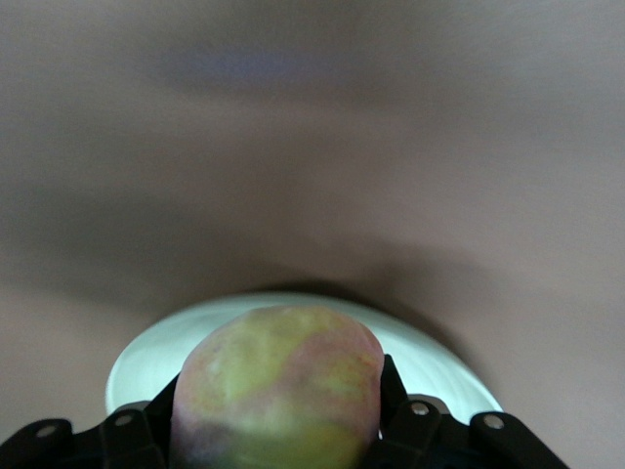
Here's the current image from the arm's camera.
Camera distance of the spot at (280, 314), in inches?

Maybe 4.9 in.

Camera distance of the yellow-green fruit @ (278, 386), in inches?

Maybe 4.1 in.

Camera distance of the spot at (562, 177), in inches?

Maybe 5.4 in.

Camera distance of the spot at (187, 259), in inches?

Maybe 7.3 in.

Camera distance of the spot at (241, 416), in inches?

Maybe 3.9 in.

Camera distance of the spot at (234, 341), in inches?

Maybe 4.5 in.

